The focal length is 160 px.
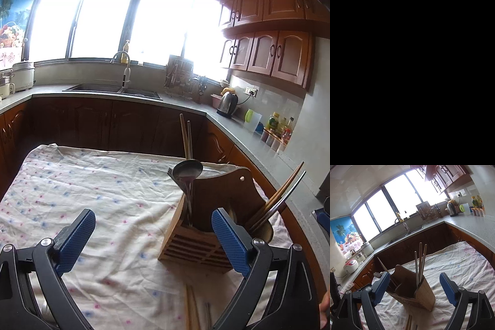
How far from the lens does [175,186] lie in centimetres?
41.9

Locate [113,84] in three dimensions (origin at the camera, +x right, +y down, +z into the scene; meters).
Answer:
(-0.505, -0.822, 1.385)

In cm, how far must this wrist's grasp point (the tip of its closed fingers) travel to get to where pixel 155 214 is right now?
20.6

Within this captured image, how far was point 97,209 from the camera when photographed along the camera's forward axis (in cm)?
29.2

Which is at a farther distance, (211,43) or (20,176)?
(211,43)

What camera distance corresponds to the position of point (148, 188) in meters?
0.385

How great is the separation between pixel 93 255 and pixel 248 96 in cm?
175.5

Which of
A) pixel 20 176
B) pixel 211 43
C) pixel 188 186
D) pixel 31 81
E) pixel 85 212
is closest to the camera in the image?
pixel 85 212

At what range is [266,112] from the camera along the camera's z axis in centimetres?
112.6

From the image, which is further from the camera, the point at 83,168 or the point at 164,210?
the point at 83,168

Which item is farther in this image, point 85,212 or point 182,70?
point 182,70

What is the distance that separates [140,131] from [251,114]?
2.892 feet

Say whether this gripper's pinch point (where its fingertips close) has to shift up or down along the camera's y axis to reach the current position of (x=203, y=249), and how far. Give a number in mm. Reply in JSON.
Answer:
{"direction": "down", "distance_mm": 86}

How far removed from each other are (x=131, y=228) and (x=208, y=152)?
3.002 feet

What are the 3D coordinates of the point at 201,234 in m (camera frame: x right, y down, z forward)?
(0.048, 0.088, 0.181)

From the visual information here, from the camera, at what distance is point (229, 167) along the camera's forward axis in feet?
1.785

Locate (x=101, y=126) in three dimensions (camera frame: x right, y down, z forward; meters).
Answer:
(-0.474, -0.297, 1.101)

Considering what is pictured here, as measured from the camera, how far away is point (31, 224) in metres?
0.205

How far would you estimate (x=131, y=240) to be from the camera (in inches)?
10.21

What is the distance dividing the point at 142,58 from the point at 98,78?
1.677ft

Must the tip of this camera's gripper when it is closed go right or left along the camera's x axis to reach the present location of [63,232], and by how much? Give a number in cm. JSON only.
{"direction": "left", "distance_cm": 4.9}

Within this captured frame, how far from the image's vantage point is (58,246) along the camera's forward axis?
0.060 m

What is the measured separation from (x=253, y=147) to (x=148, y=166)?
2.021 feet

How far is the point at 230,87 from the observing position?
1650 mm

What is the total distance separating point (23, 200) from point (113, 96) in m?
0.938

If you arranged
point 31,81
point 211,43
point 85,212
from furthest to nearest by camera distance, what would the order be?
point 211,43
point 31,81
point 85,212

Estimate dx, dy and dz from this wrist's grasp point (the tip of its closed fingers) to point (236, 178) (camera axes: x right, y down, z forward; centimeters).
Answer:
(11.3, -1.7, 7.6)
